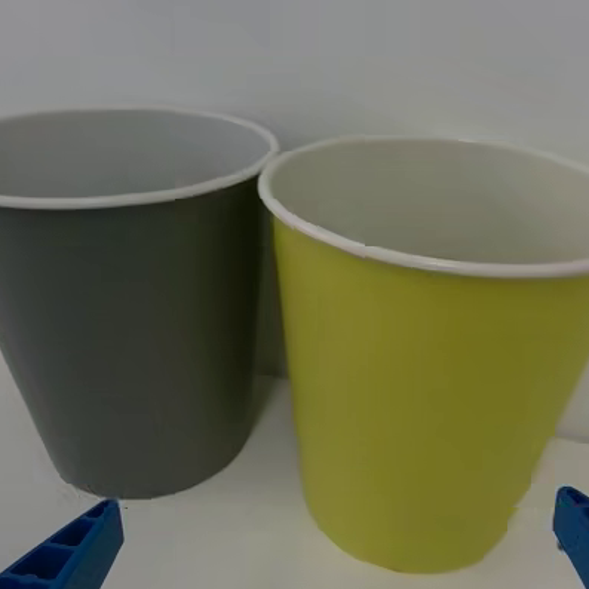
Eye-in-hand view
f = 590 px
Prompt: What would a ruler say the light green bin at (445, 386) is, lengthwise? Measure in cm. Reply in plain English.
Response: The true length of the light green bin at (445, 386), not its pixel size, is 27.2 centimetres.

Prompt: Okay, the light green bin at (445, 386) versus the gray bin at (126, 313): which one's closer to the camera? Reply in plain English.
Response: Looking at the light green bin at (445, 386) and the gray bin at (126, 313), the camera sits closer to the light green bin.

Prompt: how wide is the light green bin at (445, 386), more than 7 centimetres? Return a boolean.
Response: true

